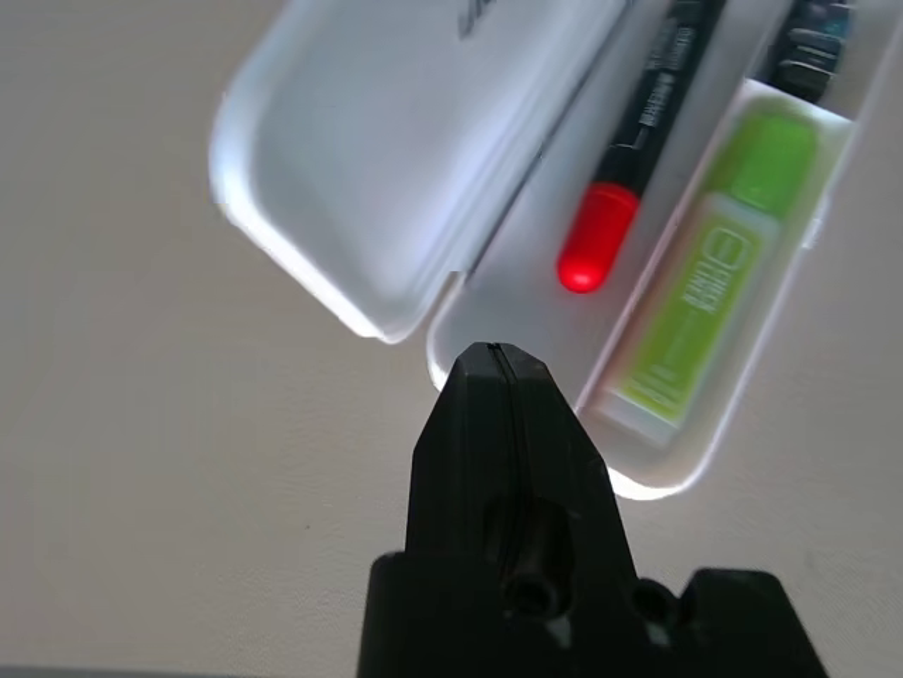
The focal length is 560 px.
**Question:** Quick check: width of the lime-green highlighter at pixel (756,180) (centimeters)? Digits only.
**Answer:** 2.1

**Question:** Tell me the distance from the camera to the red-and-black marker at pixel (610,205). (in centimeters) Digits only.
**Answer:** 17.2

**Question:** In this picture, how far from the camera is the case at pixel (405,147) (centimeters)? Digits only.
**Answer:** 14.3

